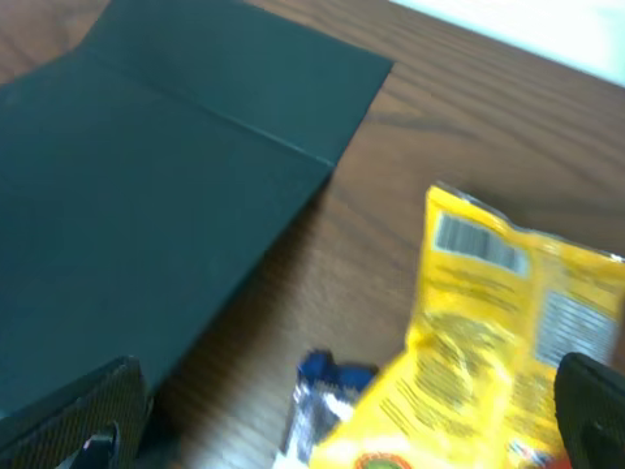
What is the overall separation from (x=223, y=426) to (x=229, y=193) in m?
0.123

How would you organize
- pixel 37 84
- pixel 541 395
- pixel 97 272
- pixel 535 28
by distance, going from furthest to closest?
pixel 37 84, pixel 535 28, pixel 97 272, pixel 541 395

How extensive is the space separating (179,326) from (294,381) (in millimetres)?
72

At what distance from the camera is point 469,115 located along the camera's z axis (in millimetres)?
241

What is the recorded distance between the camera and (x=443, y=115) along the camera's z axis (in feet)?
0.800

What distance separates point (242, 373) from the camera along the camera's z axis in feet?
0.750

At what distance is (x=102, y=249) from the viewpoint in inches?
8.08

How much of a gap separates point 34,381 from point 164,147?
13.5 cm

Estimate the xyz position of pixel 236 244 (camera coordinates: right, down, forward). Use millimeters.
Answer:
(-37, 5, 211)

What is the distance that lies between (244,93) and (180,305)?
14.2cm

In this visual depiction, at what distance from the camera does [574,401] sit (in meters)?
0.080

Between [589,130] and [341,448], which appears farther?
[589,130]

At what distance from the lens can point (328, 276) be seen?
23.3cm

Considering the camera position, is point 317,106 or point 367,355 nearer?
point 367,355

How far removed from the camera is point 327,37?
269 mm

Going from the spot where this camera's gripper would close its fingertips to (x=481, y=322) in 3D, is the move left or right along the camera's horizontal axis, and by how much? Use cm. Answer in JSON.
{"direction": "right", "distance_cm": 6.4}

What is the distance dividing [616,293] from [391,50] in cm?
18.6

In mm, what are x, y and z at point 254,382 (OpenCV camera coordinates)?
(-30, 78, 226)

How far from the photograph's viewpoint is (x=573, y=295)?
0.181 meters

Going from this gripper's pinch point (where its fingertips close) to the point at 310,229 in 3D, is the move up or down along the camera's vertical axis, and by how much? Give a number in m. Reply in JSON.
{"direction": "up", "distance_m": 0.037}

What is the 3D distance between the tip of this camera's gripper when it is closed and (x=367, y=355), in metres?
0.130

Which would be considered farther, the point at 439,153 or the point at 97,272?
the point at 439,153

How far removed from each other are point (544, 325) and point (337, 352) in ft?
0.333

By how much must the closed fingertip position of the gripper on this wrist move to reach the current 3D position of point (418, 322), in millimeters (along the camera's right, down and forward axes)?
(41, 5, 91)

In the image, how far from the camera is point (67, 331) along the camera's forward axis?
18.0cm

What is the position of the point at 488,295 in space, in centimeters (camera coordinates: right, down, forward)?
(7.5, 2.6, 17.5)

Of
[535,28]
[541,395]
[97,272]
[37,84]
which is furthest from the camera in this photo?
[37,84]
